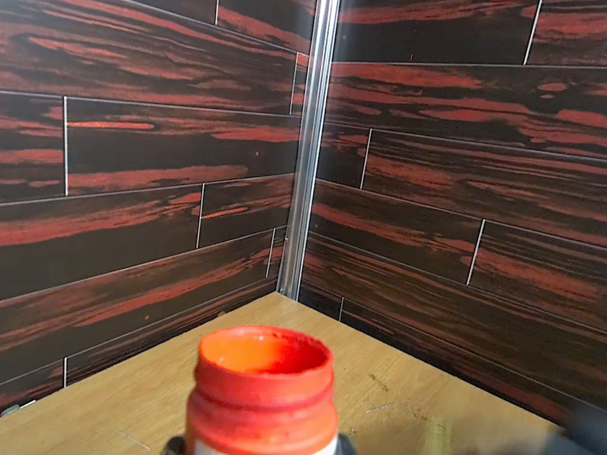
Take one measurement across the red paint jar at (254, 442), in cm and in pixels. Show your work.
Physical size ≈ 3.0 cm
Endpoints: (187, 440), (335, 446)
Apparent size = √((335 − 187)² + (446 − 440)²) = 148 px
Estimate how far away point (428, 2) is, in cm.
65.6
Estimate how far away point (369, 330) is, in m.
0.812
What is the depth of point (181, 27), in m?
0.539
